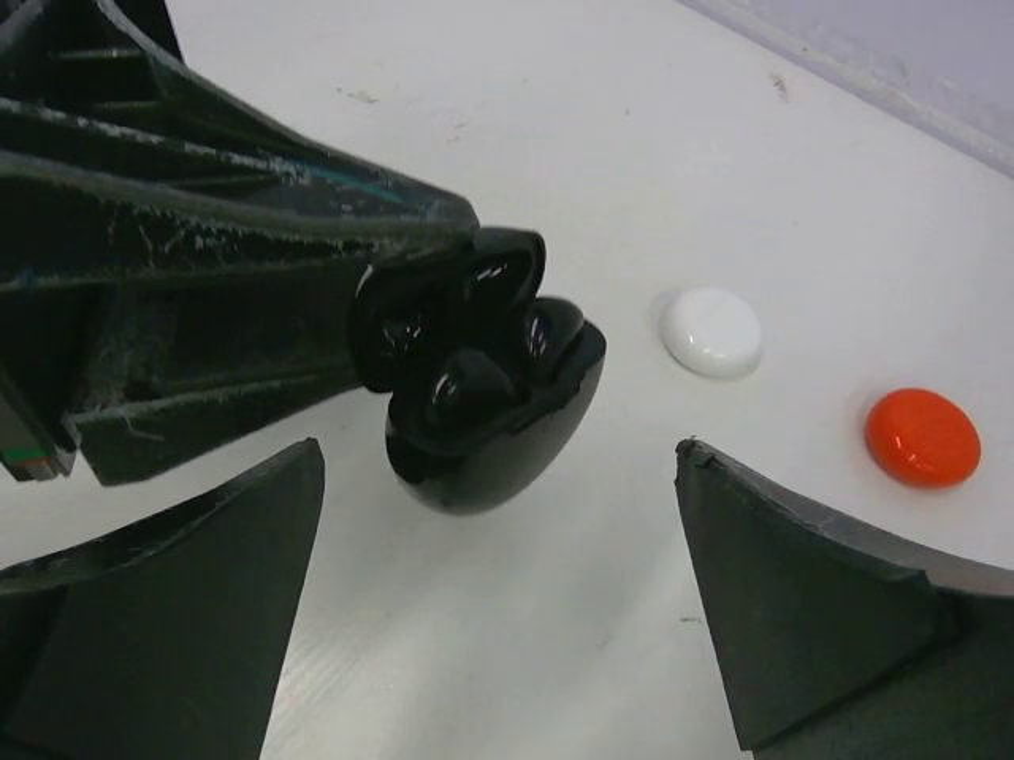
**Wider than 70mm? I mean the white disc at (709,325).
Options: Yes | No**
No

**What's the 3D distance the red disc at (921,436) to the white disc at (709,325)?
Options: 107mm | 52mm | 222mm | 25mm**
107mm

